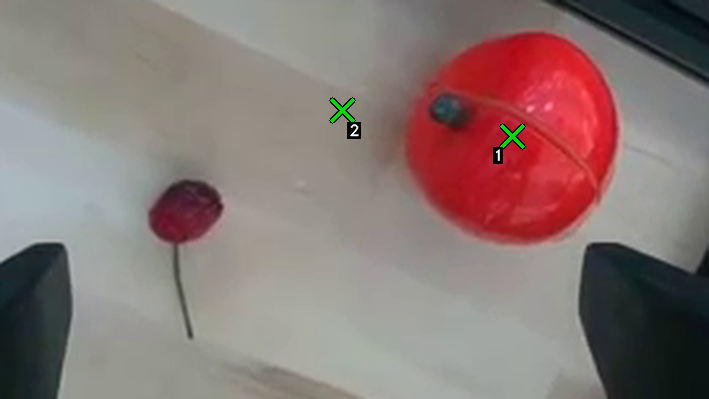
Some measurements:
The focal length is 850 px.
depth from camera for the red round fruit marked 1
In this image, the depth of the red round fruit marked 1 is roughly 226 millimeters.
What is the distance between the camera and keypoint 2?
The distance between the camera and keypoint 2 comes out to 262 millimeters.
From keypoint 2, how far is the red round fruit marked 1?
Keypoint 2 and the red round fruit marked 1 sit about 58 millimeters from each other.
